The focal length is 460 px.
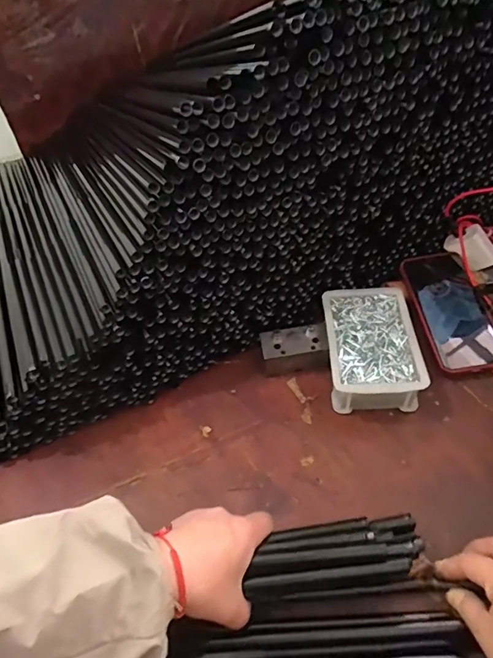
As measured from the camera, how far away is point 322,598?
0.39 metres

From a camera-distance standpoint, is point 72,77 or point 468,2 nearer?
point 468,2

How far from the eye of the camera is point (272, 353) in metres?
0.53

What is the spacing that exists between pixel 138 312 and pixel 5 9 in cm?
56.8

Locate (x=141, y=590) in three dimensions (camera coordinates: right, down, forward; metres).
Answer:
(-0.066, 0.166, 0.293)

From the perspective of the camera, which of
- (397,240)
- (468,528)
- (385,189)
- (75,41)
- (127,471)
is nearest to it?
(468,528)

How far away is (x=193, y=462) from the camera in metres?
0.49

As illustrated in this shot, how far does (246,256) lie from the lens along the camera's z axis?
0.49 m

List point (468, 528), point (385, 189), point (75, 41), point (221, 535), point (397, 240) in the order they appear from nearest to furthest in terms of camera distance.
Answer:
point (221, 535) → point (468, 528) → point (385, 189) → point (397, 240) → point (75, 41)

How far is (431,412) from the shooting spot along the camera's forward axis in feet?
1.64

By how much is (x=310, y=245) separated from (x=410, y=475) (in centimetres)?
26.6

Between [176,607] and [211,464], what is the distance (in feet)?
0.59

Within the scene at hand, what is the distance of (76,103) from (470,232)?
2.283 ft

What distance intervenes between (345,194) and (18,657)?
48.3 cm

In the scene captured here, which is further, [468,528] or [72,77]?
[72,77]

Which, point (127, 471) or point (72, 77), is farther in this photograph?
point (72, 77)

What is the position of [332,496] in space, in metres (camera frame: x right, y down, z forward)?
(0.083, 0.163, 0.451)

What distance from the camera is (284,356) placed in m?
0.53

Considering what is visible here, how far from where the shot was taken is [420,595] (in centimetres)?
38.7

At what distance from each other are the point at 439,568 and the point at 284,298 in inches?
12.30

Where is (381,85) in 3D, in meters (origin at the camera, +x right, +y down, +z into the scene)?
(0.132, -0.238, 0.452)

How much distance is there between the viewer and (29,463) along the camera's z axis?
0.50 meters

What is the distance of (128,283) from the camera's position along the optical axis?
45.1 centimetres
